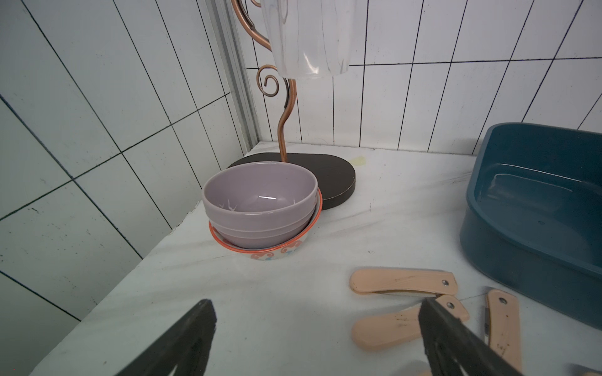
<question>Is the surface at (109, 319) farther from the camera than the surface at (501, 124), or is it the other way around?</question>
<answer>The surface at (501, 124).</answer>
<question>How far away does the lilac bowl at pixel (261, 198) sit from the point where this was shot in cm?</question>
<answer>Approximately 25.3 centimeters.</answer>
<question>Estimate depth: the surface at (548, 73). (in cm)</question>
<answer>Approximately 30.9 centimeters.</answer>
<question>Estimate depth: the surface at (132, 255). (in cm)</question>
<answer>Approximately 28.8 centimeters.</answer>
